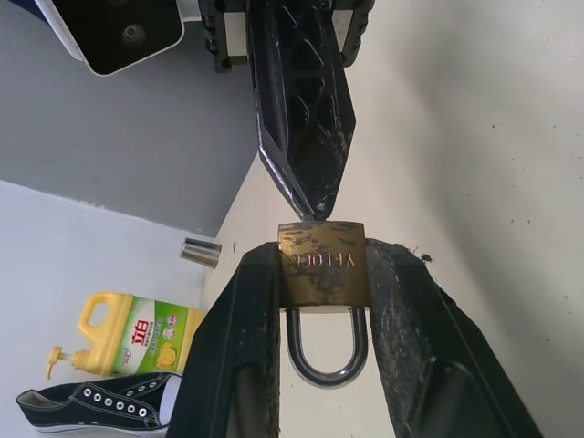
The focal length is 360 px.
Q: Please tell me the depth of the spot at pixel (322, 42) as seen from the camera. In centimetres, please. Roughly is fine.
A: 11
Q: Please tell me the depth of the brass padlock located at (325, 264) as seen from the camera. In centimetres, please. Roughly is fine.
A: 9
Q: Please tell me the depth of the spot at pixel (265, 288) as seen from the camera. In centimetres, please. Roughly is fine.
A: 7
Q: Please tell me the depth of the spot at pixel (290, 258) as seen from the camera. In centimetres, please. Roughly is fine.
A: 9
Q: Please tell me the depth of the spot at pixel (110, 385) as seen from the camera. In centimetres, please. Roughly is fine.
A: 45
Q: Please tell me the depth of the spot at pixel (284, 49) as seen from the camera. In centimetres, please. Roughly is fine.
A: 10
